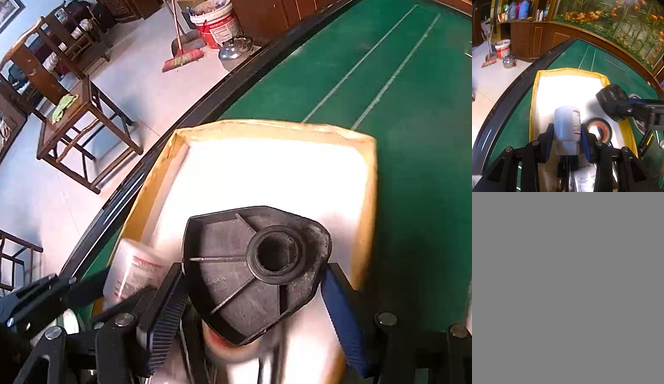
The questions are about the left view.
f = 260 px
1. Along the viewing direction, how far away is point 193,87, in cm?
159 centimeters
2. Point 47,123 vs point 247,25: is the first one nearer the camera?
yes
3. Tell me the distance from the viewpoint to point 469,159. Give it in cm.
16 centimeters
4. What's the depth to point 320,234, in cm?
11 centimeters
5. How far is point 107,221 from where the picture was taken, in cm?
27 centimeters
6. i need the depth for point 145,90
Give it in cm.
181 centimeters
